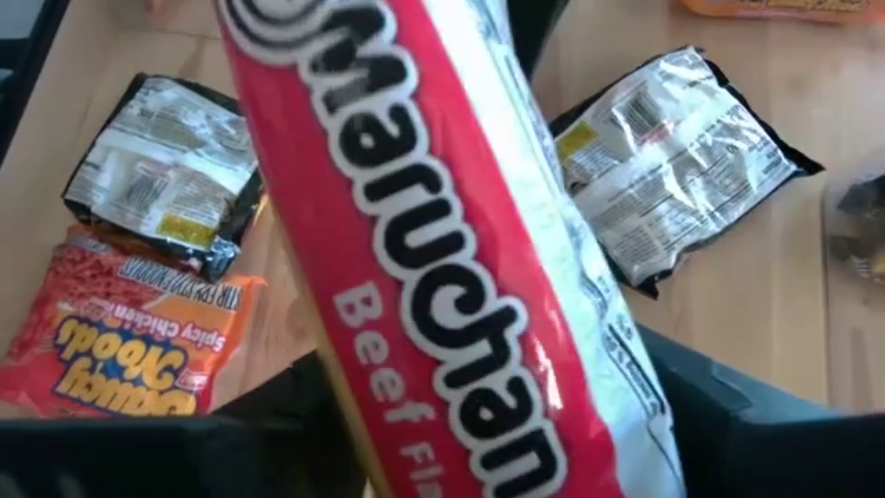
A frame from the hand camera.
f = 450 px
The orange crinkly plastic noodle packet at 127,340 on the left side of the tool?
Yes.
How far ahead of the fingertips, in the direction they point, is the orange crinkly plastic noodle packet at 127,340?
12 cm more.
